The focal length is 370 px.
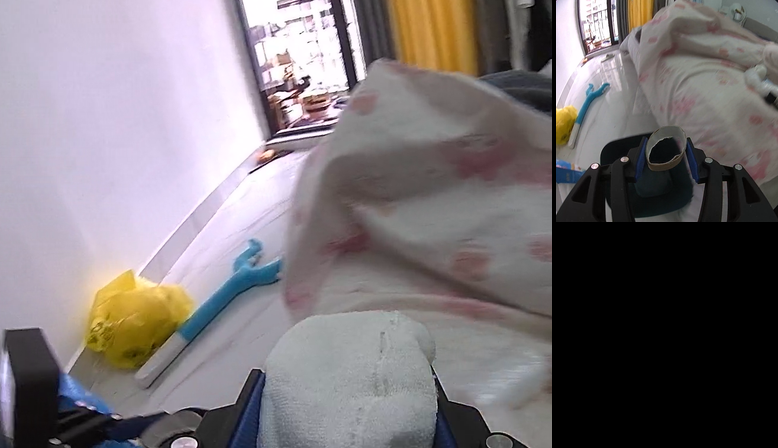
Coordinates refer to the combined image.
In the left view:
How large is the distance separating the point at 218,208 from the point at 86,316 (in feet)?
3.038

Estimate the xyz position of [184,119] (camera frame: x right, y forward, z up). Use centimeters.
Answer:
(-43.0, 160.7, 48.7)

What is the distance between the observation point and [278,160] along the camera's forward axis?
220.8 centimetres

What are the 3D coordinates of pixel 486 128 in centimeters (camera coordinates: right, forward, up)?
(17.5, 26.8, 8.9)

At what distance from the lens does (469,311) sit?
0.798ft

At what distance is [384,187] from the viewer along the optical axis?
324 millimetres

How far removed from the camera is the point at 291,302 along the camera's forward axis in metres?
0.453

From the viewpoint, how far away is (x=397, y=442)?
0.075 m

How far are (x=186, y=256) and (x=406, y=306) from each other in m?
1.298

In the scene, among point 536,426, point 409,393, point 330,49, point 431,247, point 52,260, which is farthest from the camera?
point 330,49

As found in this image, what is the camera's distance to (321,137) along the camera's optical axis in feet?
7.359

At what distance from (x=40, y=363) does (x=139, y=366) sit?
36.74 inches

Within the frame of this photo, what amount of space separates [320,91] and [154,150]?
214.2 centimetres

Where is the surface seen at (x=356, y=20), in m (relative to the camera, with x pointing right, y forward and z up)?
(0.357, 1.632, 1.068)

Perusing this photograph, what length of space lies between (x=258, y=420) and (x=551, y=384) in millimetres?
205

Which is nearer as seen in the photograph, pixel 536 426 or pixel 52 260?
pixel 536 426

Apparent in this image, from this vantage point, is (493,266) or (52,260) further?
(52,260)

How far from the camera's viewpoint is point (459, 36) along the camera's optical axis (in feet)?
4.971

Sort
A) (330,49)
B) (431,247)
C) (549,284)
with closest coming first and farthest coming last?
(549,284), (431,247), (330,49)

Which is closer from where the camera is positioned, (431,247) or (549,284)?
(549,284)

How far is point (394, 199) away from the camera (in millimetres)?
325

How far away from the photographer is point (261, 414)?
0.098 m

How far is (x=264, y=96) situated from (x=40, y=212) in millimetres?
1745
